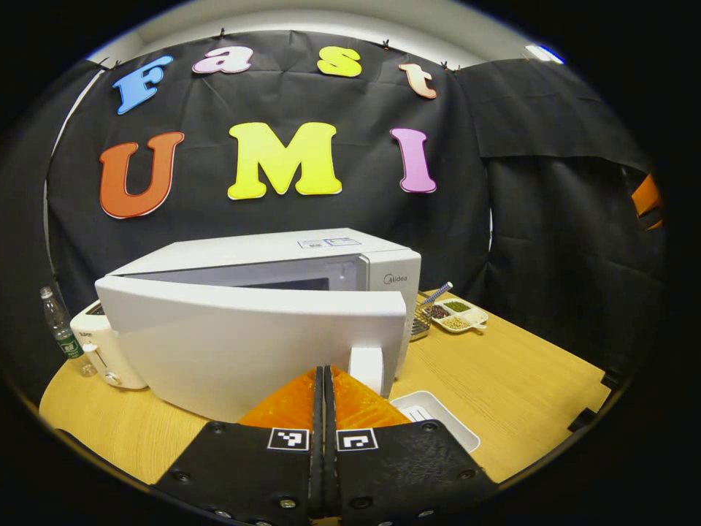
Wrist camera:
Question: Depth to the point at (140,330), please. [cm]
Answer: 13.8

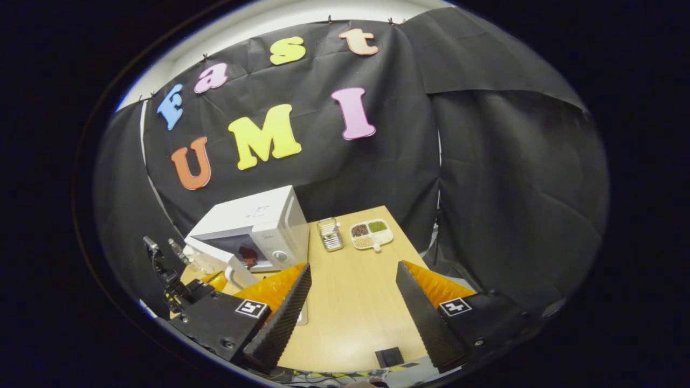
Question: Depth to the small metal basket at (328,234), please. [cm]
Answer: 64.9

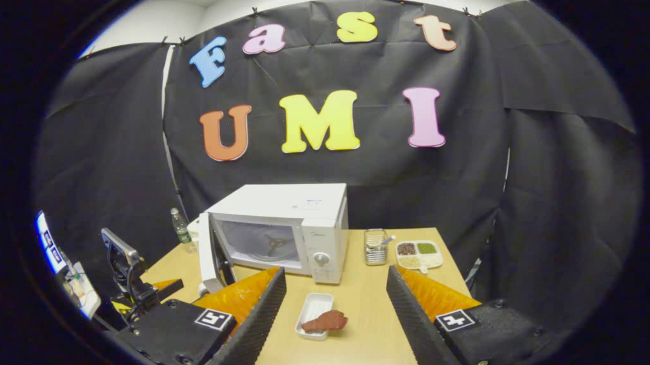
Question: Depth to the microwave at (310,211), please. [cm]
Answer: 53.3

